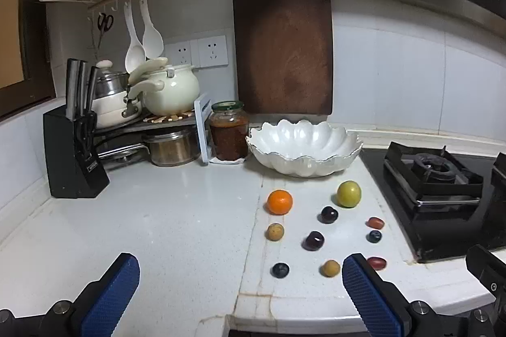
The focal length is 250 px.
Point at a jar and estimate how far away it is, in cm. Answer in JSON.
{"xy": [228, 120], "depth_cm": 59.2}
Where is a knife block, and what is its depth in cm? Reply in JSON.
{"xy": [75, 171], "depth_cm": 48.8}
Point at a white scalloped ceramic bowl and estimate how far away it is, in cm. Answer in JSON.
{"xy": [300, 149], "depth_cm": 66.2}
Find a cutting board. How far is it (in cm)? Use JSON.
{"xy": [282, 30], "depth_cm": 56.7}
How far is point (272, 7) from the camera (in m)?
0.539
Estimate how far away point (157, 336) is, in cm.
23.8
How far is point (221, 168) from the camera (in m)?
0.619
